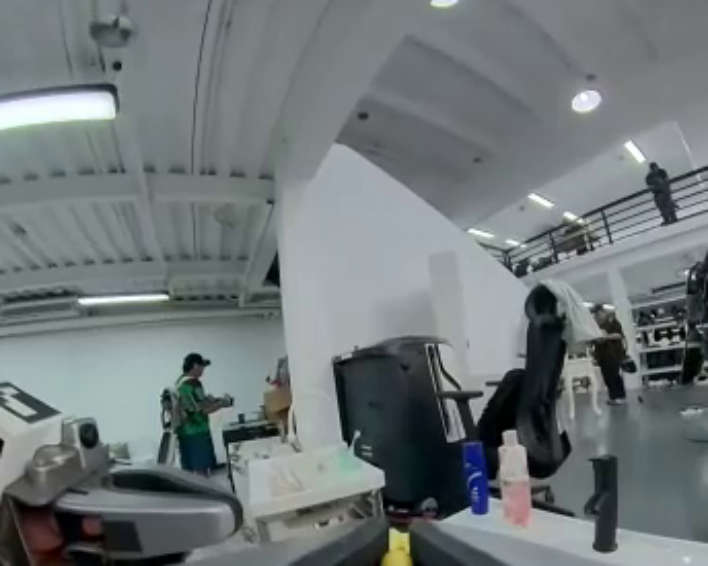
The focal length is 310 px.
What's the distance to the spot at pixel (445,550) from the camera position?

64 mm

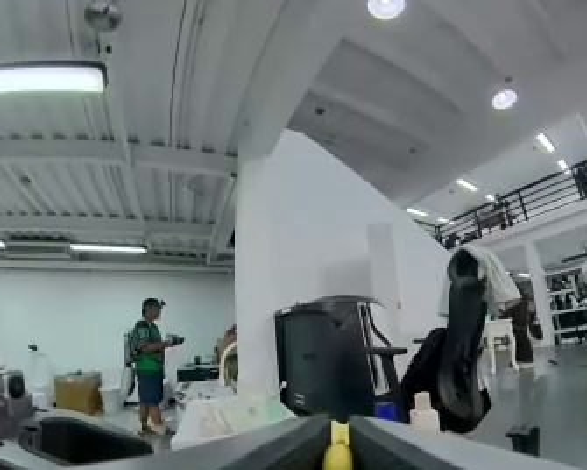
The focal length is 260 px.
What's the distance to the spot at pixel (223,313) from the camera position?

4845 mm

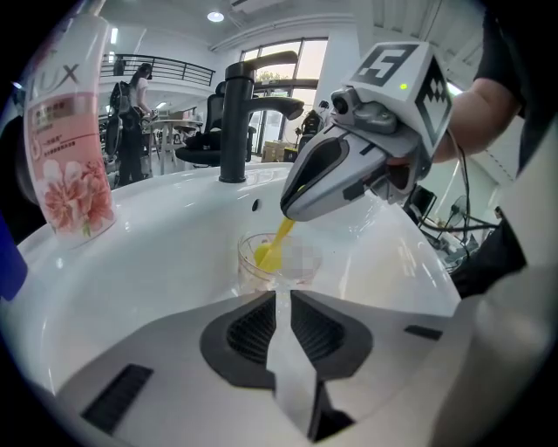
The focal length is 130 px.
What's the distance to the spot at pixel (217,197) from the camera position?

149 mm

